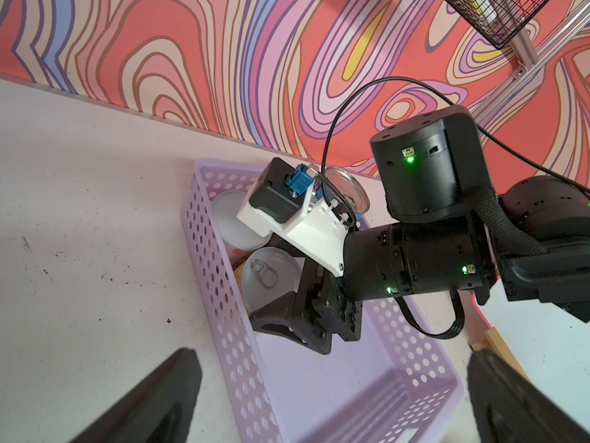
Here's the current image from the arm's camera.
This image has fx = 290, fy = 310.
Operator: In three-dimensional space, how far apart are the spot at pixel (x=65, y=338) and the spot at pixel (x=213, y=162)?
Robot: 19.2 centimeters
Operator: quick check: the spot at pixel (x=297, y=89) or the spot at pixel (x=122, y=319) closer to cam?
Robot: the spot at pixel (x=122, y=319)
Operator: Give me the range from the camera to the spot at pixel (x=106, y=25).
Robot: 37.9 centimeters
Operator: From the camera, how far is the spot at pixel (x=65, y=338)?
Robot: 25.7 centimeters
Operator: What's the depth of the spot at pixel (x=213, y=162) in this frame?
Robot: 34.0 centimeters
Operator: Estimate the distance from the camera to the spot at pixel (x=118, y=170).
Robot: 37.2 centimeters
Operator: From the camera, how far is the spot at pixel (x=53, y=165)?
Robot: 33.5 centimeters
